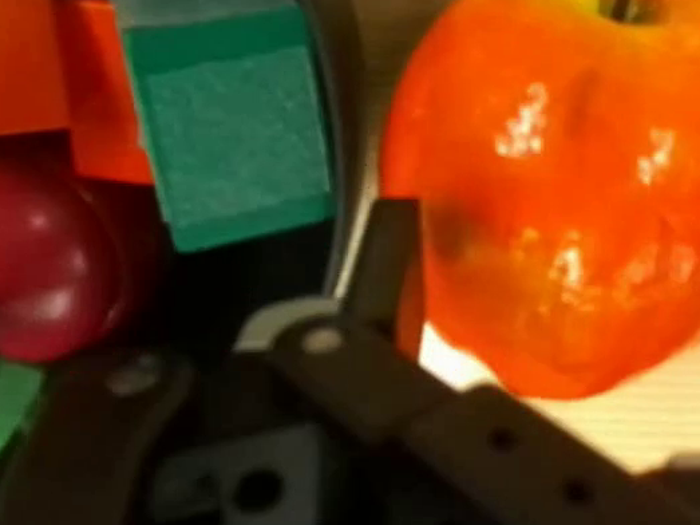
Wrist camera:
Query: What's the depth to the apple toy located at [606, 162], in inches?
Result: Approximately 6.3 inches
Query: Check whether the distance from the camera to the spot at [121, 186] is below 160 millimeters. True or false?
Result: False
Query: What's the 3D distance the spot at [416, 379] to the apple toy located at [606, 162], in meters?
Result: Approximately 0.073 meters
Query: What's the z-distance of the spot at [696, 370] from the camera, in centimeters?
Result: Approximately 27.1 centimeters
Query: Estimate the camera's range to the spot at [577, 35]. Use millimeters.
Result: Approximately 172 millimeters
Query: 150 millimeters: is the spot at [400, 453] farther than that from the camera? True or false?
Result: False
